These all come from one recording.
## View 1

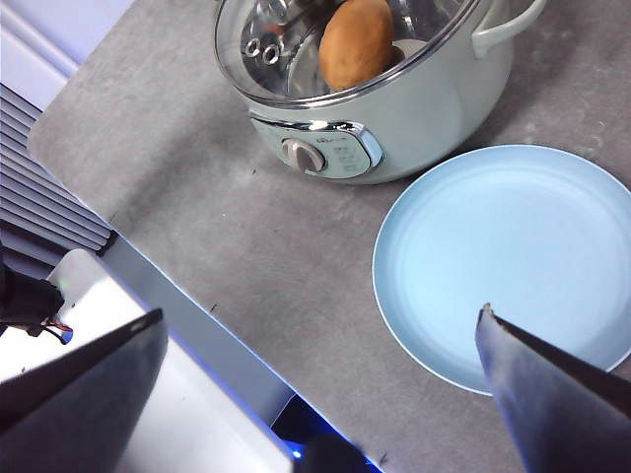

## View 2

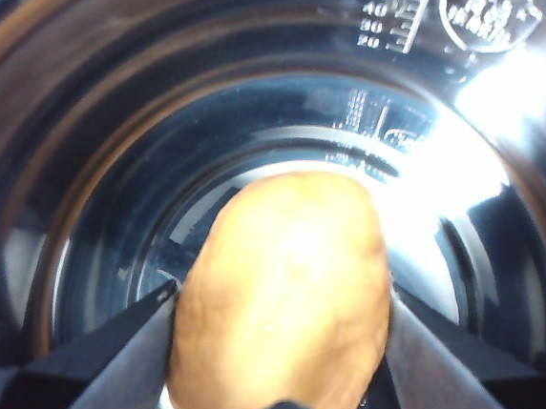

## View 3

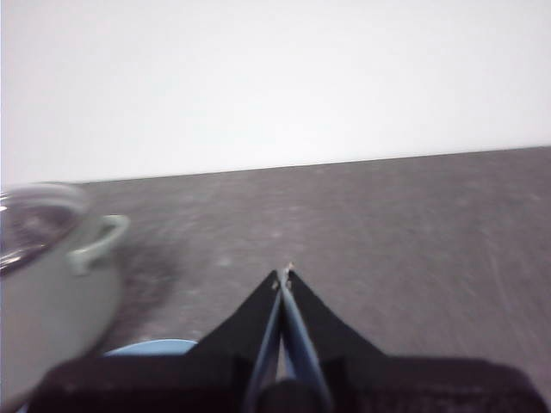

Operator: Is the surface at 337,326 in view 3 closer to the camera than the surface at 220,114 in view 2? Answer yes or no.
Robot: yes
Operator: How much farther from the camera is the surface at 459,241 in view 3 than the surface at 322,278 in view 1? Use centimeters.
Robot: 7.0
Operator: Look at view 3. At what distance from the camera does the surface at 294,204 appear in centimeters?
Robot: 64.8
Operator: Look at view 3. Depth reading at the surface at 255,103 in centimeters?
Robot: 76.9
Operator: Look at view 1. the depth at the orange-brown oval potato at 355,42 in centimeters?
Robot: 38.4
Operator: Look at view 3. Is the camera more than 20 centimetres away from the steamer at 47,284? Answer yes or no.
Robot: yes
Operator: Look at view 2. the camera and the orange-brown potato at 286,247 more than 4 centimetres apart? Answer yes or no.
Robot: yes
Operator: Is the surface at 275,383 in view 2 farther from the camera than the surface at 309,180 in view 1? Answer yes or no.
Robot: no
